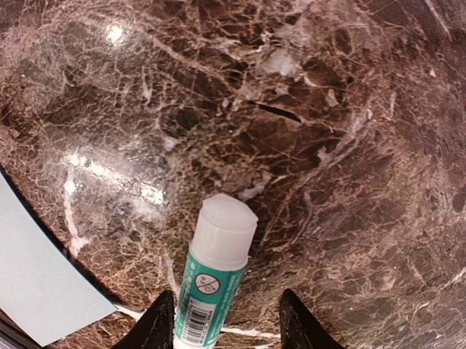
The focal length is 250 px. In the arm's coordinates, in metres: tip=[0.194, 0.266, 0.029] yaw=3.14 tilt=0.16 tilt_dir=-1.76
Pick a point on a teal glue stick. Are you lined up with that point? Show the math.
Teal glue stick: at (227, 223)
Going straight down, the gripper lands at: (227, 301)
Offset right in the image ≈ 0.001 m
Offset up in the image ≈ 0.038 m
Image right, in the arm's axes = (cos(yaw), sin(yaw)) = (cos(3.14), sin(3.14)) = (-1.000, 0.002)
Image up, in the arm's axes = (-sin(yaw), cos(yaw)) = (-0.002, -1.000)
Move = offset right · image right + offset up · image up = 0.001 · (-1.000, 0.002) + 0.038 · (-0.002, -1.000) = (-0.001, -0.038) m
New position = tip + move = (0.194, 0.266) + (-0.001, -0.038) = (0.193, 0.228) m
Distance to move = √((-0.001)² + (-0.038)²) = 0.038 m
Lined up (within 0.02 m)? 0.038 ≥ 0.02, so no
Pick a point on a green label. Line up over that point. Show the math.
Green label: at (209, 289)
Going straight down, the gripper lands at: (227, 301)
Offset right in the image ≈ -0.006 m
Offset up in the image ≈ 0.012 m
Image right, in the arm's axes = (cos(yaw), sin(yaw)) = (cos(3.14), sin(3.14)) = (-1.000, 0.002)
Image up, in the arm's axes = (-sin(yaw), cos(yaw)) = (-0.002, -1.000)
Move = offset right · image right + offset up · image up = -0.006 · (-1.000, 0.002) + 0.012 · (-0.002, -1.000) = (0.006, -0.012) m
New position = tip + move = (0.194, 0.266) + (0.006, -0.012) = (0.200, 0.254) m
Distance to move = √(0.006² + (-0.012)²) = 0.013 m
Lined up to begin with (within 0.02 m)? 0.013 < 0.02, so yes
